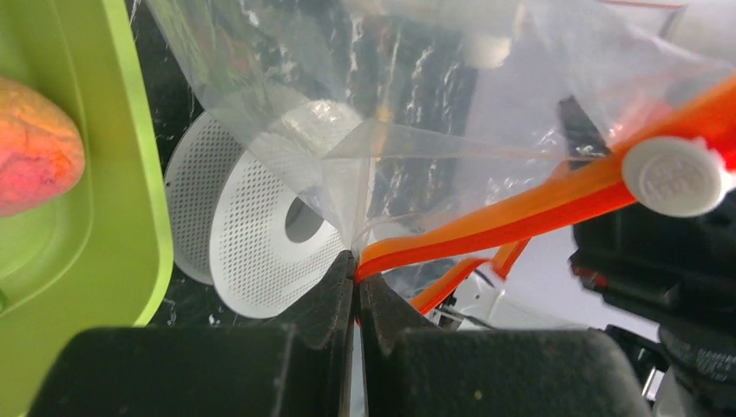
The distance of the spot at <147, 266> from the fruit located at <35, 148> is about 8 centimetres.
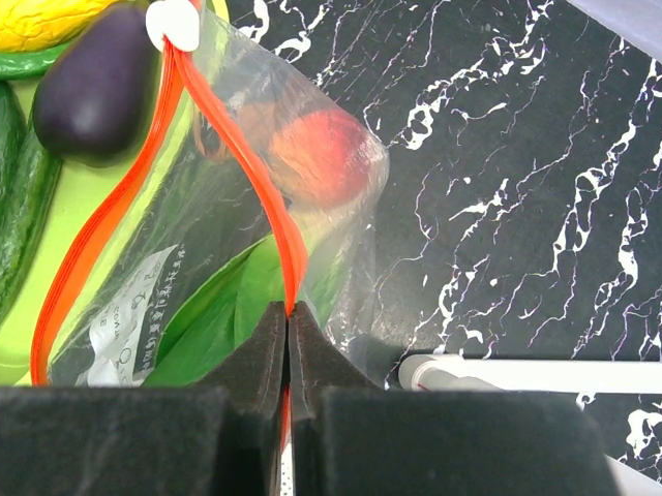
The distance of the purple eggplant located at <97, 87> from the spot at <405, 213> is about 26 centimetres.
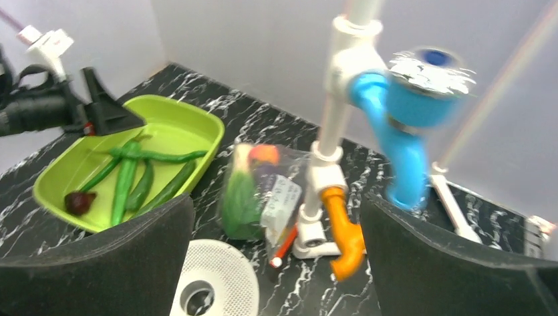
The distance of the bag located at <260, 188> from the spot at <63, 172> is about 42 centimetres.
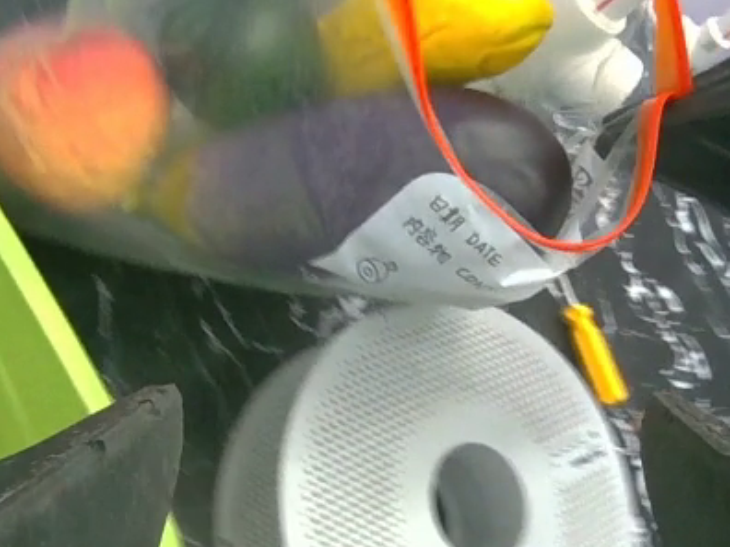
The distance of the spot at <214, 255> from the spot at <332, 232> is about 5 centimetres.
